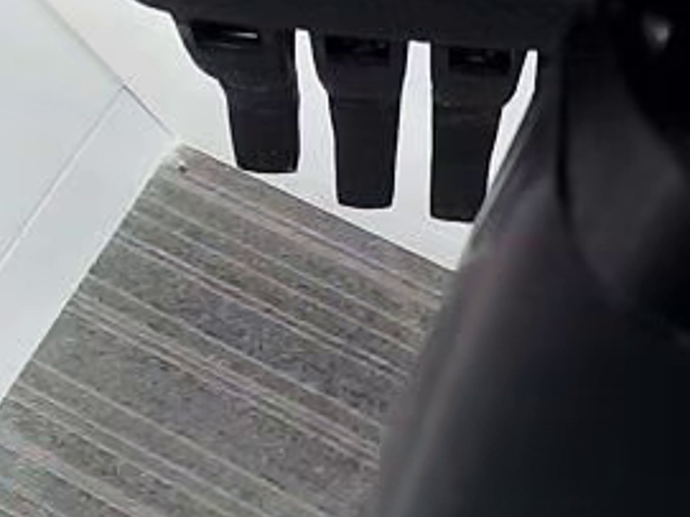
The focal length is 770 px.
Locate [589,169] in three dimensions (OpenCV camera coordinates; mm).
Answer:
(15, -5, 45)

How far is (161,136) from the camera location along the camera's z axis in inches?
27.26

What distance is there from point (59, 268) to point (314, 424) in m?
0.240

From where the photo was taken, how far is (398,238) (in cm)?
61.8

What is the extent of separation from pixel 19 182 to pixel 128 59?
0.115 meters

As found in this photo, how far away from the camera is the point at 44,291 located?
2.188ft

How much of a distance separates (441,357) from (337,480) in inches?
21.71

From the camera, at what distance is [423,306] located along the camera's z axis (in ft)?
1.991

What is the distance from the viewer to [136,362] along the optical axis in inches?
25.33

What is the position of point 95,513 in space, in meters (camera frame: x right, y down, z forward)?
(-0.176, 0.184, 0.619)

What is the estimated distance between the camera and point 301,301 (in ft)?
2.068

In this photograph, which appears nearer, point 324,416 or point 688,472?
point 688,472

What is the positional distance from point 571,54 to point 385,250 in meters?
0.582

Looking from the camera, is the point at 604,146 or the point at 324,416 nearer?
the point at 604,146

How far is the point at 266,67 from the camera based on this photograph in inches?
5.03

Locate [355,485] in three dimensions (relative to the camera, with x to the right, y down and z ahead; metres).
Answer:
(0.009, 0.165, 0.584)

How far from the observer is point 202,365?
24.92 inches

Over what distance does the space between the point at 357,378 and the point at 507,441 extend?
555 millimetres

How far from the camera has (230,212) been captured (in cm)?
66.6

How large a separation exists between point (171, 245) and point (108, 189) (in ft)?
0.218

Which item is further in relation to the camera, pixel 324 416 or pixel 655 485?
pixel 324 416
